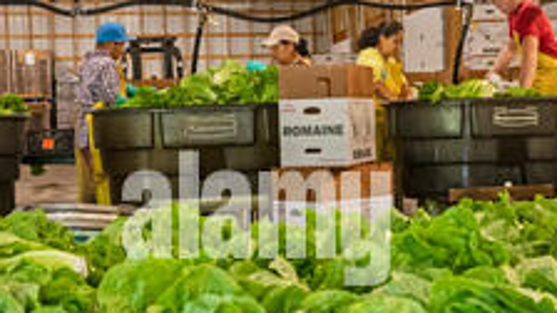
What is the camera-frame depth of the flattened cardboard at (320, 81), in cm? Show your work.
Opposite edges: (278, 82), (373, 81)
Actual size across the line of sight ≈ 36.1 cm
Size in the image = √((373 − 278)² + (82 − 81)²) = 95 px
Focal length ≈ 1030 px
Distance = focal length × actual size / size in the image = 1030 × 36.1 / 95 = 391.4 cm
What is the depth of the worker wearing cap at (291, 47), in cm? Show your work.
Opposite edges: (265, 44), (307, 44)
Actual size across the line of sight ≈ 26.4 cm
Size in the image = 307 − 265 = 42 px
Distance = focal length × actual size / size in the image = 1030 × 26.4 / 42 = 647.4 cm
